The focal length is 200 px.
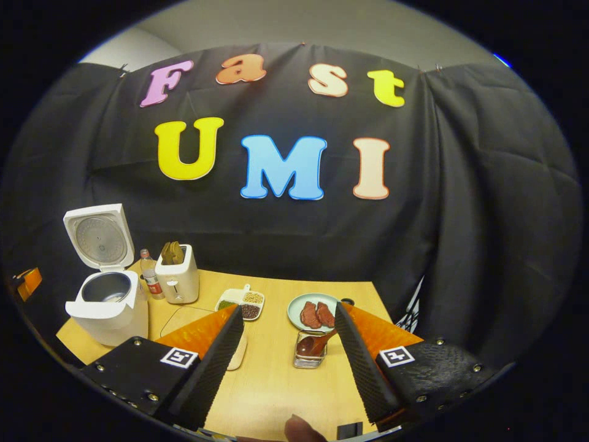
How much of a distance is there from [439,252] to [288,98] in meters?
0.961

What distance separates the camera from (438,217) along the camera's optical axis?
2.286ft

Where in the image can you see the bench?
(275, 380)

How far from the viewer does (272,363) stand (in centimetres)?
37.9

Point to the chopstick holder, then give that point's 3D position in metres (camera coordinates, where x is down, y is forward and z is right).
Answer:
(308, 356), at (0.353, 0.354, 0.034)

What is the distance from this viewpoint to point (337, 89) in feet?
2.232

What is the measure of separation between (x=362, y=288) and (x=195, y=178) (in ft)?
2.821

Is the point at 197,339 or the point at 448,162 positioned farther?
the point at 448,162

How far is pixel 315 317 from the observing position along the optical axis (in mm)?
550

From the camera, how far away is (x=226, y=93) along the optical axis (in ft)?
2.109

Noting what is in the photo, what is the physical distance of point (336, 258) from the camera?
864 mm

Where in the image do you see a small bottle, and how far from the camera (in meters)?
[154,283], 0.531 meters

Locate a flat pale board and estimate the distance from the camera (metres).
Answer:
(179, 318), 0.493 metres

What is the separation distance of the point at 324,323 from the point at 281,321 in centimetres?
13.4

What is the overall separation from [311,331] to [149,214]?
2.870 ft

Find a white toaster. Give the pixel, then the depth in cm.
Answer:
(178,277), 52.6 cm

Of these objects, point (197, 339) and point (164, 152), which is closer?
point (197, 339)

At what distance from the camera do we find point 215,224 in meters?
0.807

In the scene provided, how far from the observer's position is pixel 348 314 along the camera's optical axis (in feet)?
0.416

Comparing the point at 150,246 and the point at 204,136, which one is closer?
the point at 204,136

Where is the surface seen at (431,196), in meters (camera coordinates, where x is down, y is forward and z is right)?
(-0.128, 0.732, 0.620)

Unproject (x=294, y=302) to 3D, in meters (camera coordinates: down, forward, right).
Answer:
(0.317, 0.629, 0.002)
